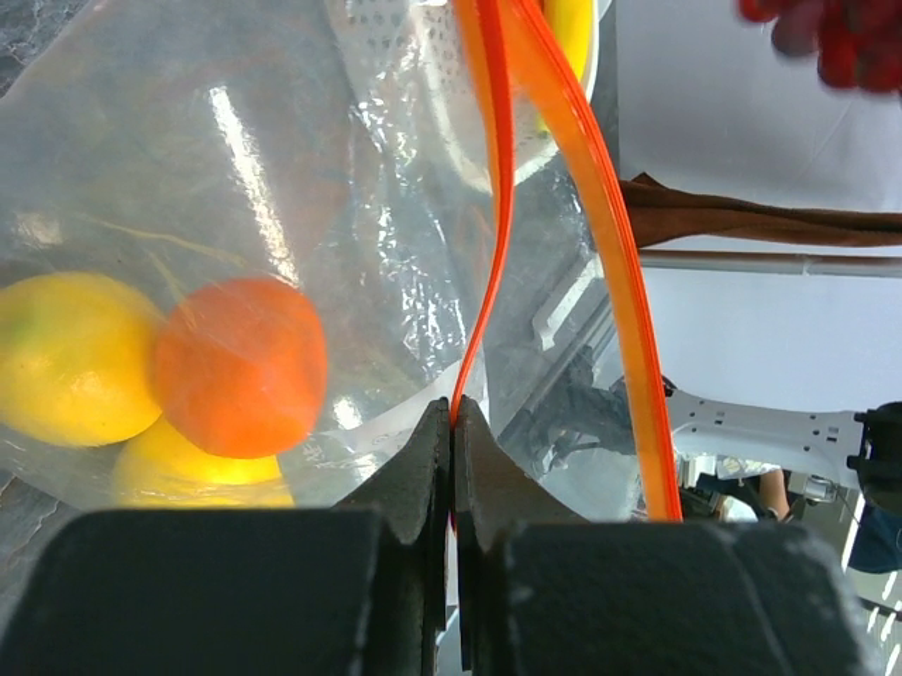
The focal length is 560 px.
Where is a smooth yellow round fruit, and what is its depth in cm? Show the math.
Position in the image: (71, 359)
Edges: (80, 275), (80, 445)
Size in the image = 445 - 275 = 170 px
Real size ≈ 7.9 cm
Distance = focal length × real size / size in the image = 560 × 7.9 / 170 = 26.0 cm
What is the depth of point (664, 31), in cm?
67.8
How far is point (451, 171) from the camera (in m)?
0.441
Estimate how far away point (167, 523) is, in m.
0.034
